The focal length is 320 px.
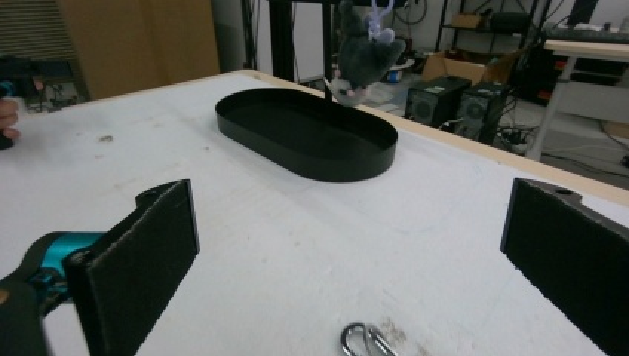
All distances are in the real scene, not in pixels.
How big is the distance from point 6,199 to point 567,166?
212.5 cm

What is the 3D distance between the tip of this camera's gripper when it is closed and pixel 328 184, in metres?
0.252

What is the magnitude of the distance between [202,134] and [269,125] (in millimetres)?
100

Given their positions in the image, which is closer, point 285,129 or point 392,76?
point 285,129

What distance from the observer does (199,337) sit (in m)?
0.211

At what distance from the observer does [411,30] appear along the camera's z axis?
321.5 cm

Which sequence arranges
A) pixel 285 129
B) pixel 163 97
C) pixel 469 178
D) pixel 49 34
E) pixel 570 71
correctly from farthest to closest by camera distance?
pixel 49 34, pixel 570 71, pixel 163 97, pixel 285 129, pixel 469 178

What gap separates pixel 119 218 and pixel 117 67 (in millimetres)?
1922

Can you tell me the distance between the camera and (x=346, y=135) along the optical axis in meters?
0.468

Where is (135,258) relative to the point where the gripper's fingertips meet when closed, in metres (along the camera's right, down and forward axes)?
(-0.044, 0.010, -0.049)

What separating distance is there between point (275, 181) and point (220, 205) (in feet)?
0.225

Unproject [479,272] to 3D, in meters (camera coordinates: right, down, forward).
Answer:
(0.133, 0.076, 0.258)

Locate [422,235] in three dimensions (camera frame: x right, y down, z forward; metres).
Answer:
(0.098, 0.053, 0.294)

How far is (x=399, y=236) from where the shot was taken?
29.3 cm

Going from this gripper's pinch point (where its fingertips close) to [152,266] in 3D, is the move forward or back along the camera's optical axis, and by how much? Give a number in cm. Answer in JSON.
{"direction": "back", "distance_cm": 4.3}

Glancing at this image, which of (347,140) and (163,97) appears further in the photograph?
(163,97)

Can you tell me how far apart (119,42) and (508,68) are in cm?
259.6

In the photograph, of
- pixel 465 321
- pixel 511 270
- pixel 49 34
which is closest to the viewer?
pixel 465 321

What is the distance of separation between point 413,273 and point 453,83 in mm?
1672

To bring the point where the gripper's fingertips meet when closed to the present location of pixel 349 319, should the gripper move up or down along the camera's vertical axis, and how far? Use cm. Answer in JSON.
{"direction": "down", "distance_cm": 9.2}

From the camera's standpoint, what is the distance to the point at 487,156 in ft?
1.505

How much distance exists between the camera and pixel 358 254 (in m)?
0.274

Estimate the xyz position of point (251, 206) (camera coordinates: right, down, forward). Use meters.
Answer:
(-0.064, 0.030, 0.329)

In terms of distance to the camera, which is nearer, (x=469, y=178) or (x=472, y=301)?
(x=472, y=301)

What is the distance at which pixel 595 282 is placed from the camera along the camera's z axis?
0.065m

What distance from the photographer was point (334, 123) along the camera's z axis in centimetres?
49.9

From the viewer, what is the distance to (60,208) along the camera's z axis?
0.327 metres
